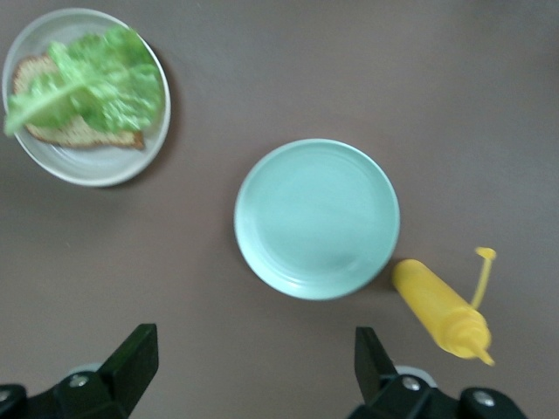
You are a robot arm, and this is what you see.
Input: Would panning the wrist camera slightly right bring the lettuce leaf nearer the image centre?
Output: No
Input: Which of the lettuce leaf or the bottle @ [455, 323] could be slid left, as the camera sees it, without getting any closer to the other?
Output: The lettuce leaf
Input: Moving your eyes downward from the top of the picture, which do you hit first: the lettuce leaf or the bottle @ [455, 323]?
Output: The lettuce leaf
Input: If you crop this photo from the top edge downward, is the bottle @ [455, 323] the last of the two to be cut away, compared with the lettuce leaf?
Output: Yes
